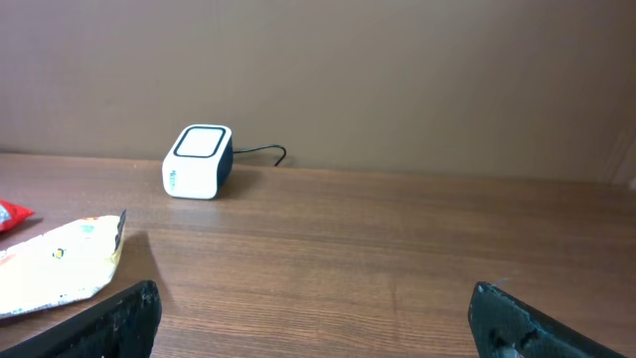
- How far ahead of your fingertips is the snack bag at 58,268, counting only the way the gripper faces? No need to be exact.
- 7 inches
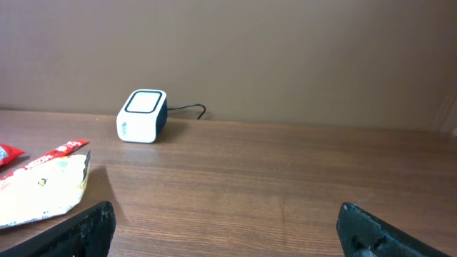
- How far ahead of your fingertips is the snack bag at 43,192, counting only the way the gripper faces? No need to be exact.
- 7 inches
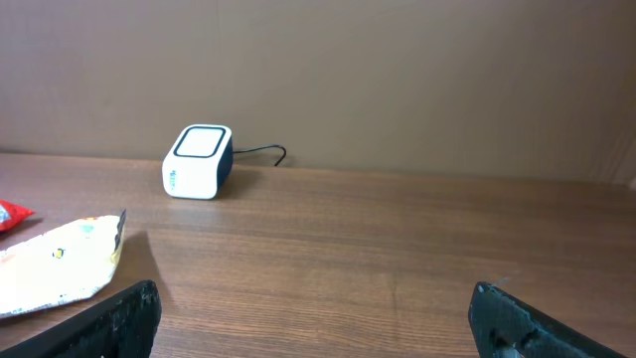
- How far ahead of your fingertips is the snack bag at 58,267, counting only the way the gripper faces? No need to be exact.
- 7 inches
